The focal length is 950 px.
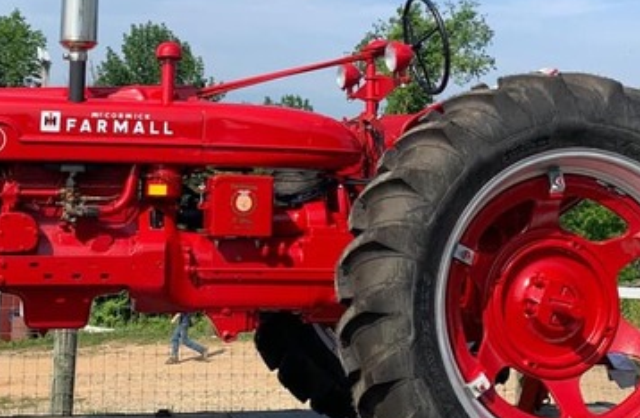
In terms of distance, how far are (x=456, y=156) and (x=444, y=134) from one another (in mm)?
81

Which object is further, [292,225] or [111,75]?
[111,75]

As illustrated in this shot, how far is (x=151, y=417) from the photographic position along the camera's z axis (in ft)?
15.3

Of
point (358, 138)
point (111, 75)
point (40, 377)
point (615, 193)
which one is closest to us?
point (615, 193)

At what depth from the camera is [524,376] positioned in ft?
11.0

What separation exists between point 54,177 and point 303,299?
104 centimetres

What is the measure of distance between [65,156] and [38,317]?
0.60 m

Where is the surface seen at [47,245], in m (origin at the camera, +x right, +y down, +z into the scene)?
(-1.00, 0.13, 3.41)

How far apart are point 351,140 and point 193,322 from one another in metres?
13.8

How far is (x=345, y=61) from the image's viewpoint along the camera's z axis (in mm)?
4028

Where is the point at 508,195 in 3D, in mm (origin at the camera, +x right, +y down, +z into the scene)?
(617, -45, 3147)

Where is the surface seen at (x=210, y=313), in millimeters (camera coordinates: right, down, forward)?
(-410, 389, 3516)

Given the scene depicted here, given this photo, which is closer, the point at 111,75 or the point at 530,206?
the point at 530,206

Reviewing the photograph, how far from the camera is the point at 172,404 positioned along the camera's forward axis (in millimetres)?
10235

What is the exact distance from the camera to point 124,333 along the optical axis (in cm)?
1774

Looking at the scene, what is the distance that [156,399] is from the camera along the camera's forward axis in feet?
35.3

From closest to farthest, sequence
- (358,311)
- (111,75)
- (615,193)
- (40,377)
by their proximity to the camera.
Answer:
(358,311)
(615,193)
(40,377)
(111,75)

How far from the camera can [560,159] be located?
3.03m

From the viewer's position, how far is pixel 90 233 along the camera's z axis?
3.46m

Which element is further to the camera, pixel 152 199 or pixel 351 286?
pixel 152 199

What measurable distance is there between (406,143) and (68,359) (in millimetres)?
3567

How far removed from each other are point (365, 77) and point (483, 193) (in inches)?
51.3

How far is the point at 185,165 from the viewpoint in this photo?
3529 mm
